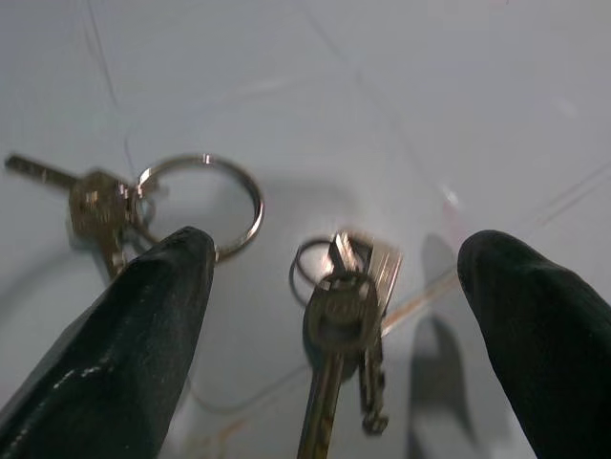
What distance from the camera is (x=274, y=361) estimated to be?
0.105 metres

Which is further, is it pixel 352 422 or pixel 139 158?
pixel 139 158

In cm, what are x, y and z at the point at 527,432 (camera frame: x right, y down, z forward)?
(4.3, 4.0, 7.3)

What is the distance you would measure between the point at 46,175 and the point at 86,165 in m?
0.012

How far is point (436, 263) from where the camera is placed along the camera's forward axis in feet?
0.394

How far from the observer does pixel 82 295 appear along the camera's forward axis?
108 millimetres

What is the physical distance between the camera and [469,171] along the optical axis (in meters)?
0.150

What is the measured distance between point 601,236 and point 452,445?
0.324 ft

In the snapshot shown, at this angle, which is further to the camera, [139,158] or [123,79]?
[123,79]

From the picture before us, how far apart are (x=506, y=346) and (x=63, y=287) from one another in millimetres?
114

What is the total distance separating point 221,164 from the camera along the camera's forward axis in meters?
0.129

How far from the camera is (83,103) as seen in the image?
13.6cm

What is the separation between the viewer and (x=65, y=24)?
0.163 meters

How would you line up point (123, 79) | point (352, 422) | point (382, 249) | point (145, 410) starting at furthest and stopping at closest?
point (123, 79) > point (382, 249) > point (352, 422) > point (145, 410)

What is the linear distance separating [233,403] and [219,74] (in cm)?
12.5

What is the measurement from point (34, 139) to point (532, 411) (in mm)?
150

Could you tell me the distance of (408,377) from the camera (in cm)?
10.7

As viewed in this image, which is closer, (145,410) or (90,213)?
(145,410)

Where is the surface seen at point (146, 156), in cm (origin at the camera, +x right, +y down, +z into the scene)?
(-5.1, -2.2, 12.5)

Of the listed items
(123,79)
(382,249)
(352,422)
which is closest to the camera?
(352,422)

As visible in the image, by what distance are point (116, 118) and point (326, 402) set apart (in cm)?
11.4

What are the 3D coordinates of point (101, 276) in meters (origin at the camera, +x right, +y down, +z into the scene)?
(-0.059, 0.016, 0.113)

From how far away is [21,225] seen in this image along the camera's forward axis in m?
0.115
